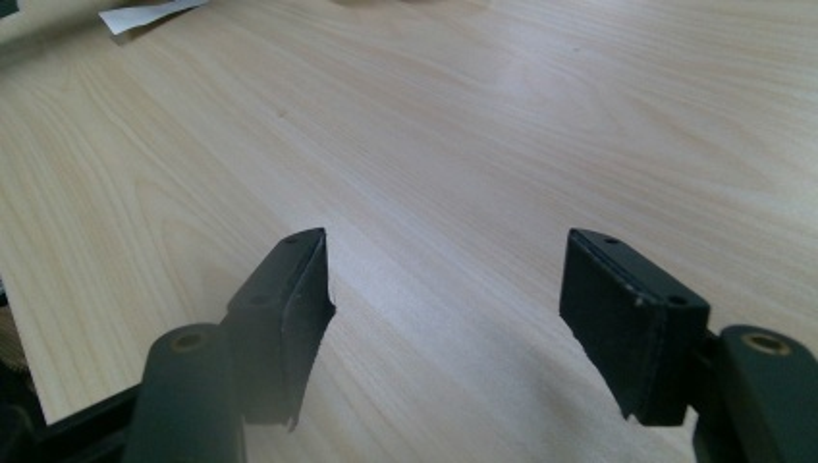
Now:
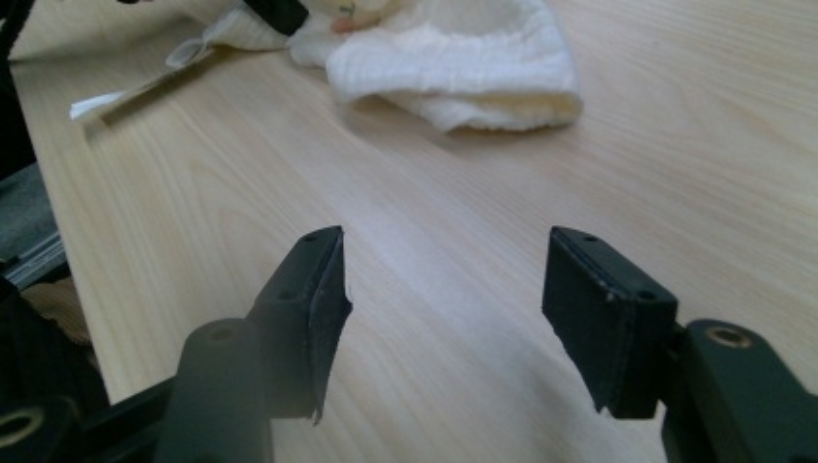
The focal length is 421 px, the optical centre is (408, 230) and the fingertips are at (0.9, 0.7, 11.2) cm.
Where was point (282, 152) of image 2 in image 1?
[225, 162]
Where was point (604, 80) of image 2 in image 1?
[530, 83]
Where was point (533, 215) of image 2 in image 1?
[464, 210]
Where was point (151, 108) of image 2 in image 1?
[93, 125]
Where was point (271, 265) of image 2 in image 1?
[218, 274]
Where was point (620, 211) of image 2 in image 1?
[543, 203]
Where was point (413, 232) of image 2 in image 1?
[354, 233]
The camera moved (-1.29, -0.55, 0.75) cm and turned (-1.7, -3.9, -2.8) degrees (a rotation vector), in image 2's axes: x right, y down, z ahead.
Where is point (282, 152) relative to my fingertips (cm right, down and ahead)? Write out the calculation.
In image 1: (225, 162)
Lens distortion: small
With the camera's turn undone = (225, 162) rotated by (1.7, 3.9, 2.8) degrees = (261, 143)
Disparity in x = 261 - 282 = -21 px
Pixels from centre = 261 - 408 = -147 px
Depth = (focal length * move right - pixels from centre * move ahead) / disparity = (421 * (-1.29) - (-147) * 0.75) / (-21) = (-543.09 - (-110.25)) / (-21) = -432.84 / (-21) = 20.6 cm
Right of the camera = (x - centre x) * depth / focal length = (282 - 408) * 20.6 / 421 = -6.2 cm
Down from the camera = (y - centre y) * depth / focal length = (152 - 230) * 20.6 / 421 = -3.8 cm
From the fingertips = (right, down, depth) - fingertips = (-6.2, -3.8, 20.6) - (0.9, 0.7, 11.2) = (-7.1, -4.5, 9.4) cm
Between the fingers? no
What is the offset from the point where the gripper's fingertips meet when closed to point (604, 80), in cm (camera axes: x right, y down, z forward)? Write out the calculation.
In image 1: (530, 83)
Lens distortion: small
With the camera's turn undone = (530, 83) rotated by (1.7, 3.9, 2.8) degrees = (571, 72)
Disparity in x = 571 - 604 = -33 px
Pixels from centre = 571 - 408 = 163 px
Depth = (focal length * move right - pixels from centre * move ahead) / disparity = (421 * (-1.29) - 163 * 0.75) / (-33) = (-543.09 - 122.25) / (-33) = -665.34 / (-33) = 20.2 cm
Right of the camera = (x - centre x) * depth / focal length = (604 - 408) * 20.2 / 421 = 9.4 cm
Down from the camera = (y - centre y) * depth / focal length = (80 - 230) * 20.2 / 421 = -7.2 cm
From the fingertips = (right, down, depth) - fingertips = (9.4, -7.2, 20.2) - (0.9, 0.7, 11.2) = (8.5, -7.9, 9.0) cm
Between the fingers? no
